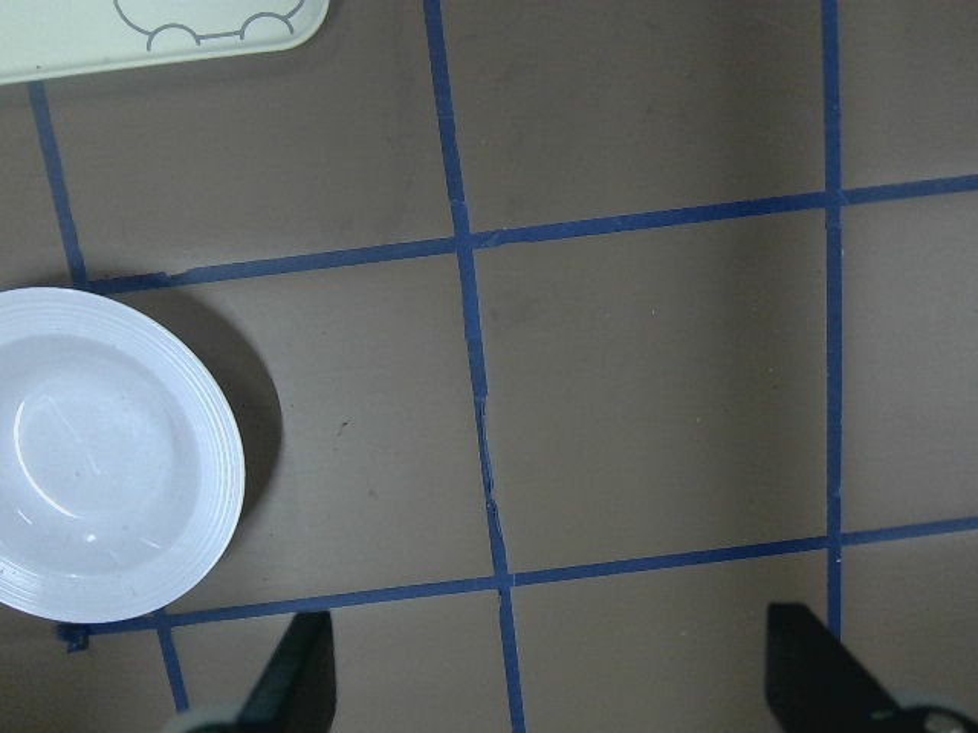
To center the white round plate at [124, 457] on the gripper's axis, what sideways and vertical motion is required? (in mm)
258 mm left, then 31 mm down
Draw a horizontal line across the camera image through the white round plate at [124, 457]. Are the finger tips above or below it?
below
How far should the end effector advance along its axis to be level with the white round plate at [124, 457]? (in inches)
12.2 in
